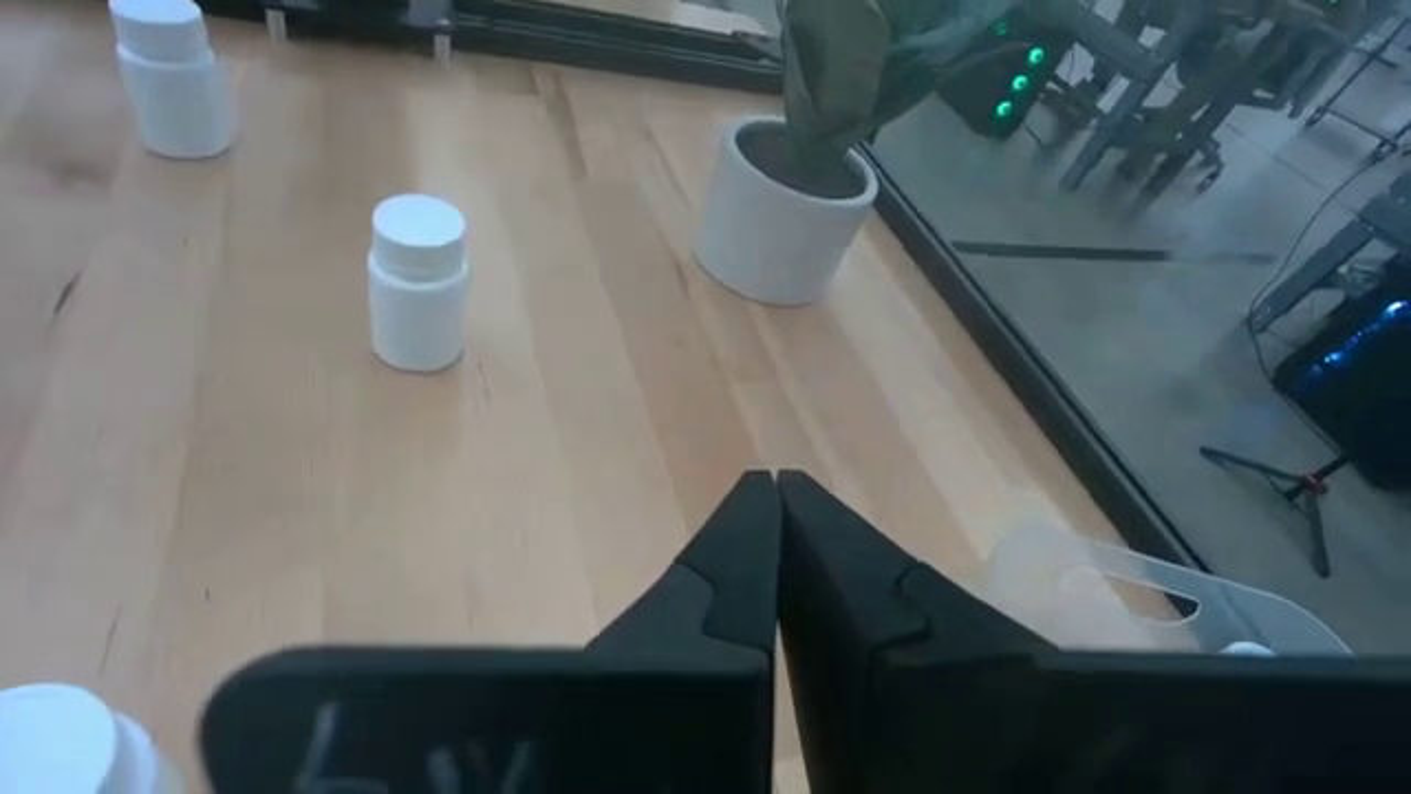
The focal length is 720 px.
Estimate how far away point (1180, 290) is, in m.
2.81
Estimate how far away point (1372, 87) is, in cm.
270.3
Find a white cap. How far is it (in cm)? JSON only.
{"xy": [419, 223], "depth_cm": 28.4}
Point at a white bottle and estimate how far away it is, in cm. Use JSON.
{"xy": [173, 78], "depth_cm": 34.2}
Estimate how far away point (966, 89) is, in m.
3.30
